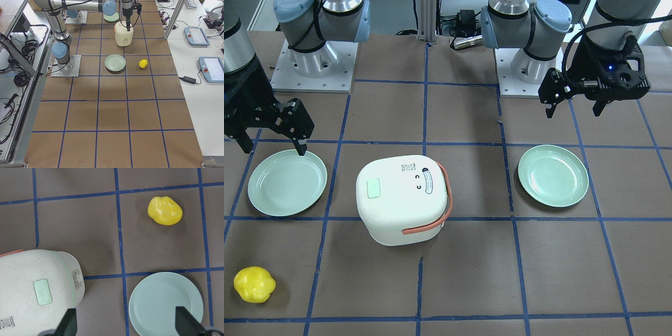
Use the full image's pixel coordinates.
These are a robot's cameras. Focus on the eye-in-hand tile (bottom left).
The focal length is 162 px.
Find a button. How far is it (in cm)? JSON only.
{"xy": [42, 292], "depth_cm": 28.7}
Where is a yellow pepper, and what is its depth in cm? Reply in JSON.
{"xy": [165, 210], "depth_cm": 41.8}
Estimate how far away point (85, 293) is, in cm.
47.2
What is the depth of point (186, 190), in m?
0.464
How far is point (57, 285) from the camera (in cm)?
29.1
